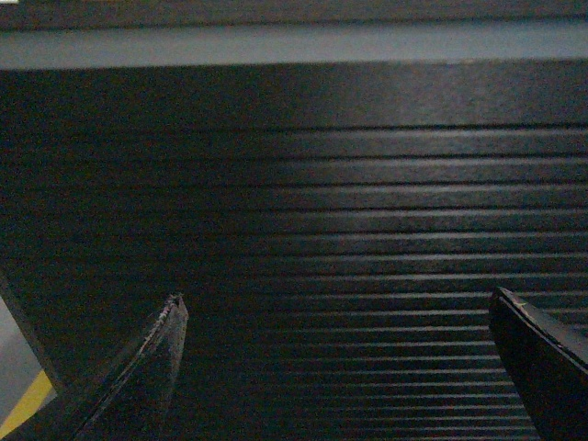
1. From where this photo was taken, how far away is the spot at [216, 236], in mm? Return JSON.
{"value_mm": 317}
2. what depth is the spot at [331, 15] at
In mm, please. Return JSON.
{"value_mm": 228}
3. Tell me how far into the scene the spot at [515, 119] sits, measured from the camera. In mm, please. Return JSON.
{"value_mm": 271}
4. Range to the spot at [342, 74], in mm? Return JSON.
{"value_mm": 253}
